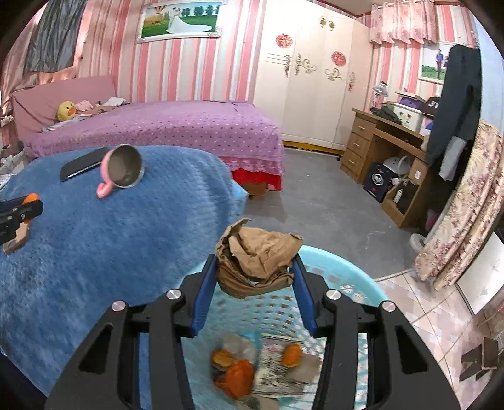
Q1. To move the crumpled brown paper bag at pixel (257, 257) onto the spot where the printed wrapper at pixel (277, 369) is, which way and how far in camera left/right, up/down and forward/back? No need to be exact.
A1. Right 4cm / down 24cm / forward 13cm

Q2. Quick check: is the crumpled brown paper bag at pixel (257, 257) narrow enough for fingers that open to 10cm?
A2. Yes

